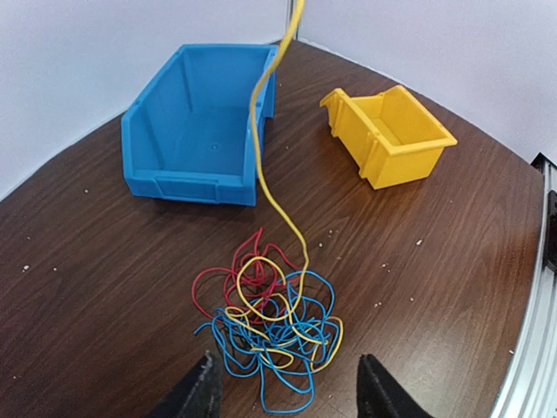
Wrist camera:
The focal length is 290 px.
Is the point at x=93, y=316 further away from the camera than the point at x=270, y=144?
no
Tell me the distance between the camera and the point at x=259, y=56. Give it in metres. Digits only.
0.390
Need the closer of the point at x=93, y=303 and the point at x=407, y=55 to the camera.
point at x=93, y=303
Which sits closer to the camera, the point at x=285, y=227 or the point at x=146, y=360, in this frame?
point at x=146, y=360
